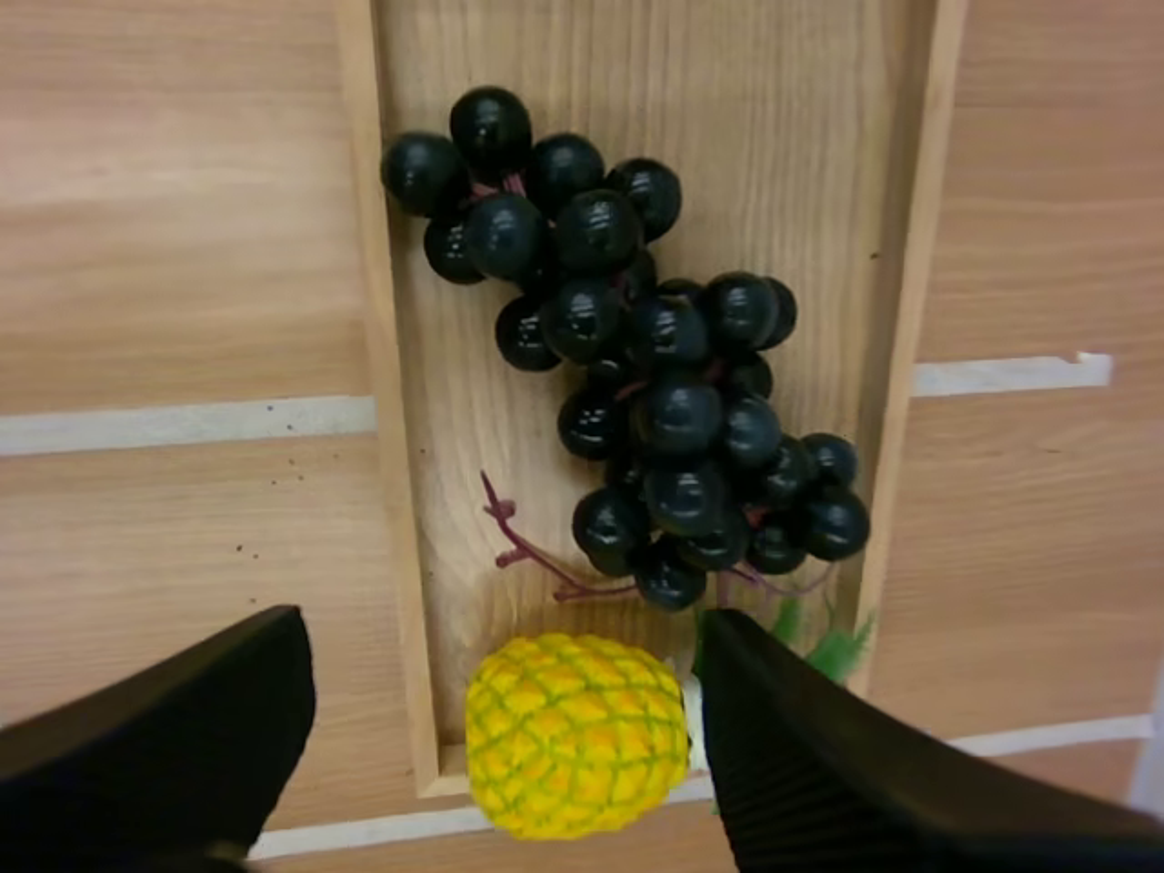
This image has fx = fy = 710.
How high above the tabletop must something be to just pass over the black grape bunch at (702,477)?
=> Its top is 6.4 cm up.
